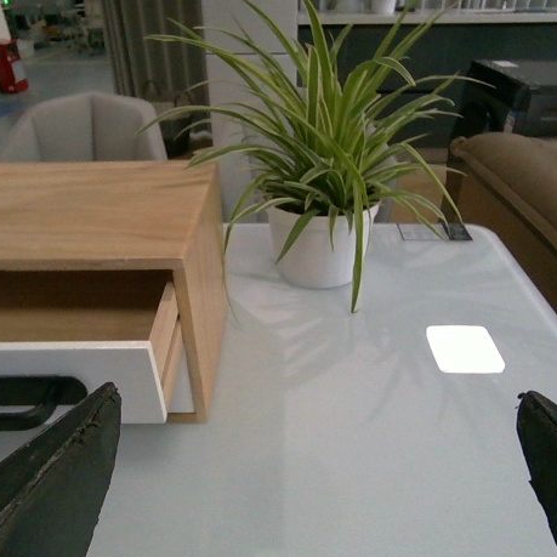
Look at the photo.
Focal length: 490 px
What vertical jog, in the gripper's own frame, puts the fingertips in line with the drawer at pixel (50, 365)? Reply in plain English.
Go 148 mm down.
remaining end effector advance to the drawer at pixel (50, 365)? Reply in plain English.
200 mm or so.
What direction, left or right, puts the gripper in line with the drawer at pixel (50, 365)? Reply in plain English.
The drawer at pixel (50, 365)? left.
